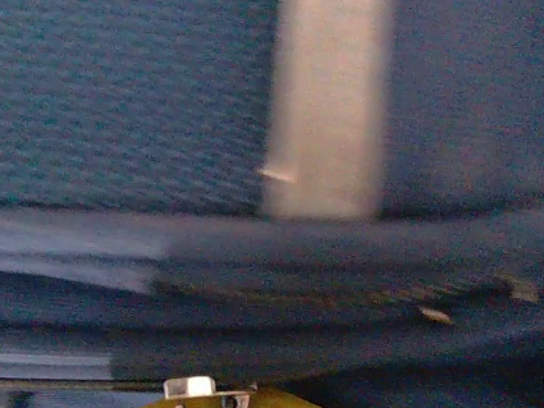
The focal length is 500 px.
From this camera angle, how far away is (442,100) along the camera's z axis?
0.242 feet

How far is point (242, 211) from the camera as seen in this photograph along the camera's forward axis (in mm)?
74

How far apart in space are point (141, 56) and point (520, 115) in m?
0.055

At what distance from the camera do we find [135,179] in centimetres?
7.2

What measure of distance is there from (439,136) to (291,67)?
24 mm

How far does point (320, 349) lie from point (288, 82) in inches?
1.71

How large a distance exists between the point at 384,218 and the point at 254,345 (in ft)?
0.098

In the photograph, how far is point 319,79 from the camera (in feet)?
0.240

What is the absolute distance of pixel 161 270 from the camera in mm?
74

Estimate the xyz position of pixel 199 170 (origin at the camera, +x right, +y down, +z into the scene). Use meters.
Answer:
(-0.011, -0.005, 0.073)

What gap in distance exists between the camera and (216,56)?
0.071 meters

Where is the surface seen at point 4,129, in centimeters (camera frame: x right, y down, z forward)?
(-3.9, -1.1, 7.0)

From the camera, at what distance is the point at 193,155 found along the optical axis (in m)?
0.073

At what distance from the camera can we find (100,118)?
7.1 cm

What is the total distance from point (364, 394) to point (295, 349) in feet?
0.065

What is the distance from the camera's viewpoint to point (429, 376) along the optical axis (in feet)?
0.299

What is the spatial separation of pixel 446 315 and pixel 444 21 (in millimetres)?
46

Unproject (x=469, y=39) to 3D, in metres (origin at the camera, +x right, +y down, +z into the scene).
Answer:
(0.028, -0.023, 0.073)
